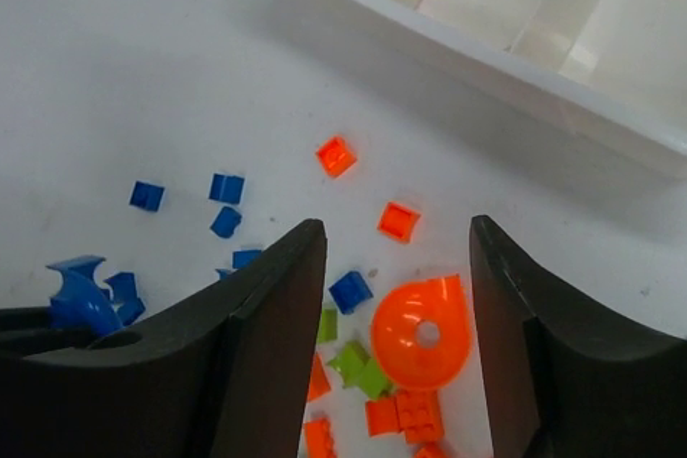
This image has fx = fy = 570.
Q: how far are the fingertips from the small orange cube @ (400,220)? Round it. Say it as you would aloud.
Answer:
five inches
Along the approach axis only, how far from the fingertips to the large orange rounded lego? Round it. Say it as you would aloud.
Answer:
one inch
